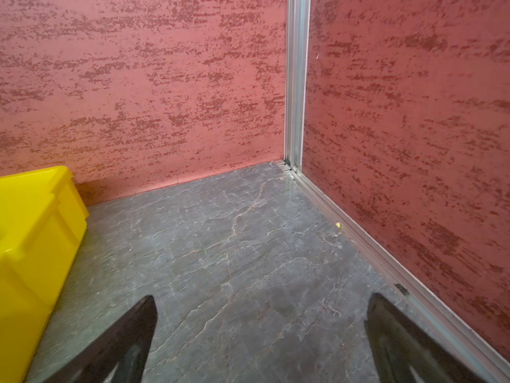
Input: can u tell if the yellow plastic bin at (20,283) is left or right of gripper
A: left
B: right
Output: A
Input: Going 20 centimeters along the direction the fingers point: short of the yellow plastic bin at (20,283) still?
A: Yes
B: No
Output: B
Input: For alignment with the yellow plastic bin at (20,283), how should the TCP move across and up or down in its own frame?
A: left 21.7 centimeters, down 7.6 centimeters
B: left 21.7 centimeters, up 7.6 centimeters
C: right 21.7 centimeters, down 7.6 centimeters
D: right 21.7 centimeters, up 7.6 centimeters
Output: A
